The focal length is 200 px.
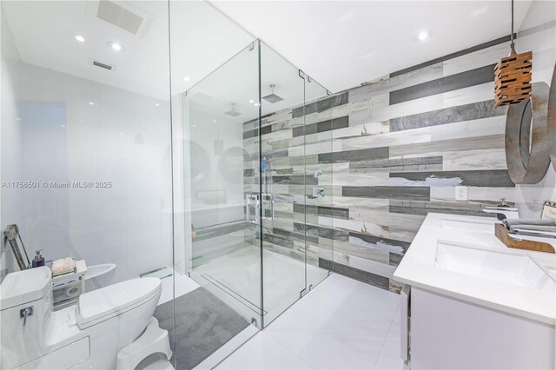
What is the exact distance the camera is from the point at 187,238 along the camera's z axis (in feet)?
8.27

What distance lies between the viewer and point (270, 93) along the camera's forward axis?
2.56 metres

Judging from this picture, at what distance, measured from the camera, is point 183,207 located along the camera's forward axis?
2.49m

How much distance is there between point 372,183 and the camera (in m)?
2.33

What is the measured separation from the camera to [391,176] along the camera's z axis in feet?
7.19

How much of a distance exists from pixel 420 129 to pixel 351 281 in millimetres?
1885

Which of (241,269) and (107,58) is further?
(241,269)

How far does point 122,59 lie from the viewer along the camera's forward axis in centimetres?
166

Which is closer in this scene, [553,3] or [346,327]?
[553,3]

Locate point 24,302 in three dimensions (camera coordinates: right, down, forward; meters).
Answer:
(-1.23, 0.57, 0.97)

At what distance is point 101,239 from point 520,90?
290 cm

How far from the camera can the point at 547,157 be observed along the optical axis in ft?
3.86

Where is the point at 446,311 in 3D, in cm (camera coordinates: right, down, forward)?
(57, 43, 67)

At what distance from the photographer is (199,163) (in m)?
2.49

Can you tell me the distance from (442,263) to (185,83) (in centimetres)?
261

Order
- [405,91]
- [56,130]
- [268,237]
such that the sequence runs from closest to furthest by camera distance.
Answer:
[56,130], [405,91], [268,237]

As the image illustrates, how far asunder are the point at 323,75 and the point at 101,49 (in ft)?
6.69

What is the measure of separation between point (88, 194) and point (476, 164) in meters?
3.22

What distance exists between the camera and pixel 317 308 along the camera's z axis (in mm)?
2018

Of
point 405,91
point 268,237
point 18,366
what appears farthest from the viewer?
point 268,237

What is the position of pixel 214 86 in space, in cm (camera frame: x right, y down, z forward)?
(-75, -116, 234)

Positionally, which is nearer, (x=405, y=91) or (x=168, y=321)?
(x=168, y=321)

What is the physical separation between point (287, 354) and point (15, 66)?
254 cm
